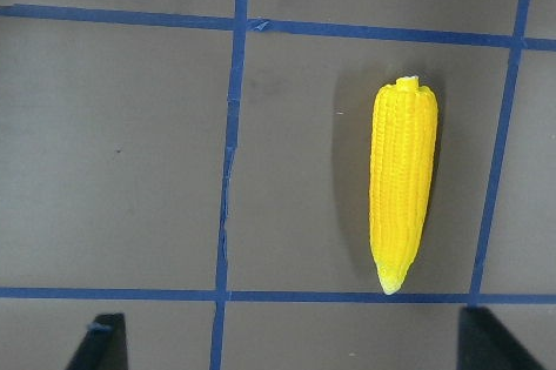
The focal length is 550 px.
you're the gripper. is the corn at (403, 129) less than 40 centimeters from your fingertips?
yes
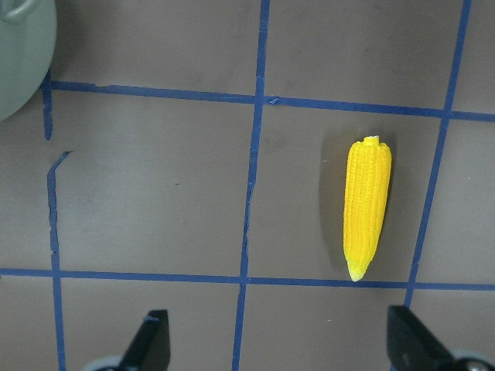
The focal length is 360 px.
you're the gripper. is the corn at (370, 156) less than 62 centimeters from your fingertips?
yes
